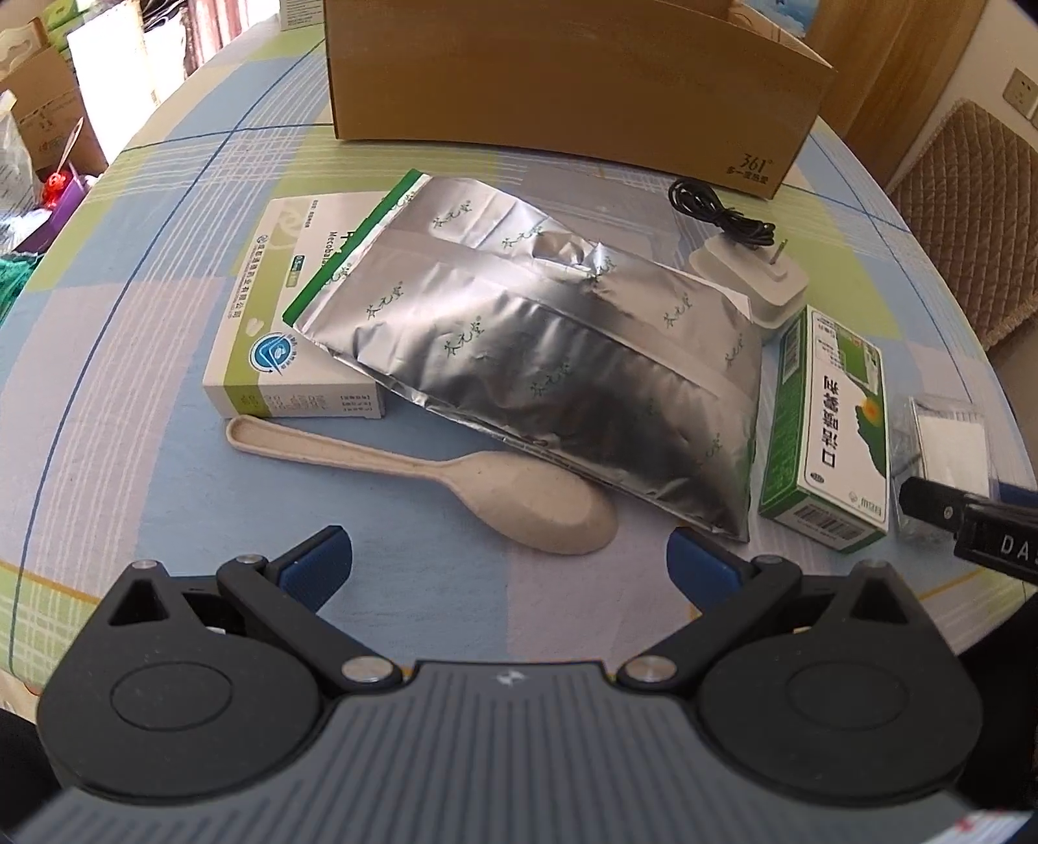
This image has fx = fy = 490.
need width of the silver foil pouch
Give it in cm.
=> 8 cm.
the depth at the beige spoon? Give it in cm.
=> 16 cm.
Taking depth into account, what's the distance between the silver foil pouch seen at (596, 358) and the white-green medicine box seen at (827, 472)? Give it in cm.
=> 11 cm.
